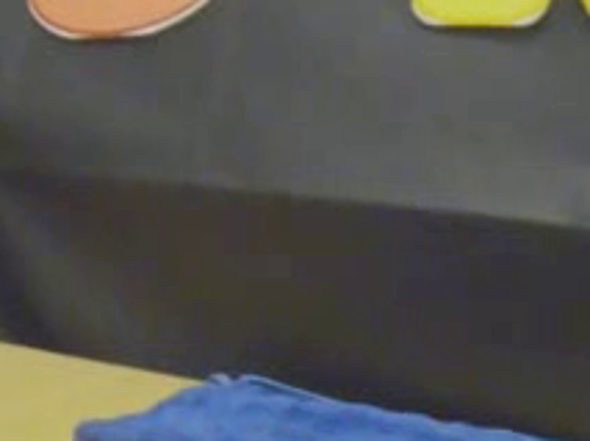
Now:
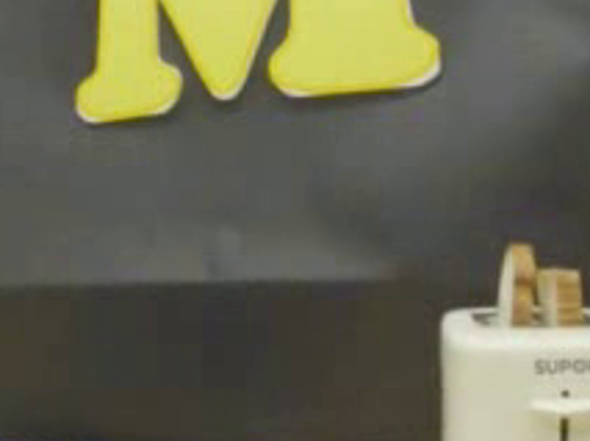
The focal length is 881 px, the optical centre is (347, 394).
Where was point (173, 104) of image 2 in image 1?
[538, 17]
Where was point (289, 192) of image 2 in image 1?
out of view
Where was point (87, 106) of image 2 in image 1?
[425, 5]
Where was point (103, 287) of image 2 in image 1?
[432, 216]
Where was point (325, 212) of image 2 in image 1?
out of view
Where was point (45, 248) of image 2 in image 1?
[360, 162]
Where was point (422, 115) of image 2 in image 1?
out of view
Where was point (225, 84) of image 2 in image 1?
out of view
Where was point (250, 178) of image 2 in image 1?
out of view
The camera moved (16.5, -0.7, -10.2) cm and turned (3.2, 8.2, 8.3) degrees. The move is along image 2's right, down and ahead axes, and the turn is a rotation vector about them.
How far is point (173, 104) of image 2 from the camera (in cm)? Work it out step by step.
In image 1: (538, 17)
Lens distortion: too large to triangulate
Depth ≈ 72.2 cm
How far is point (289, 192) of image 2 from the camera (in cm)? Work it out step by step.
In image 1: out of view, so can't triangulate
Depth ≈ 69.5 cm
